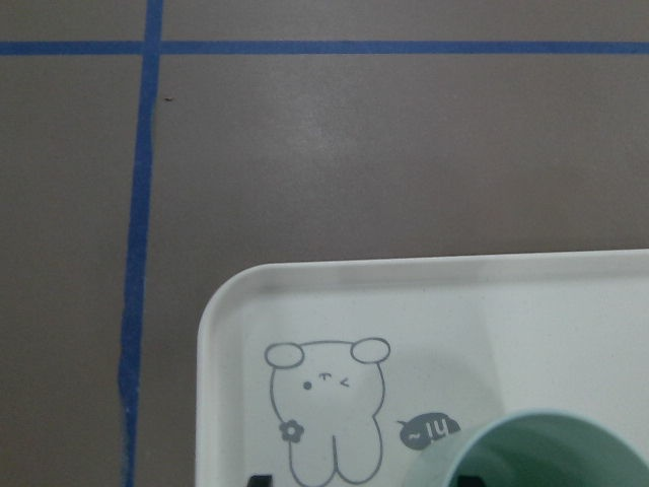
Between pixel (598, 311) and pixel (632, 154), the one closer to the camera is pixel (598, 311).
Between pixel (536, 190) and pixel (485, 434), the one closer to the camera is pixel (485, 434).
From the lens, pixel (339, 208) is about 25.6 cm away.
